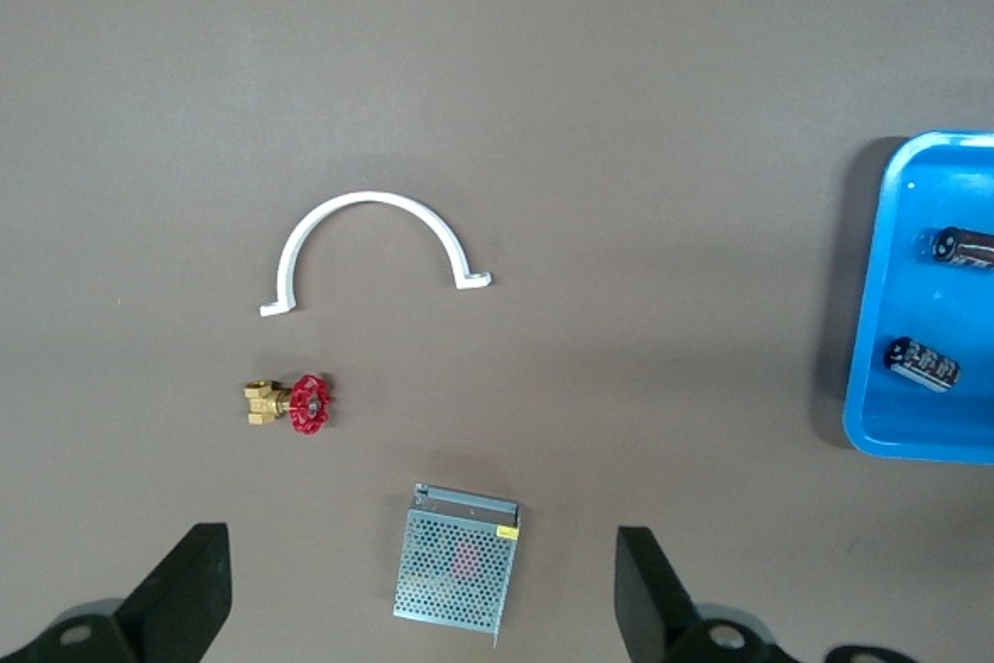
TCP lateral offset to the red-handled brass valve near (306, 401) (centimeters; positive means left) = +12
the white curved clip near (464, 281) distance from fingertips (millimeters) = 392
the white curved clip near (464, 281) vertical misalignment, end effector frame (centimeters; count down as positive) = -6
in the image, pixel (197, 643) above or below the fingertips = below
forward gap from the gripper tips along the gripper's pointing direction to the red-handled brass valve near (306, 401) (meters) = 0.40
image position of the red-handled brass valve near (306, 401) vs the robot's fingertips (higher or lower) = higher
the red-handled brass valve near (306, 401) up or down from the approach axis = down
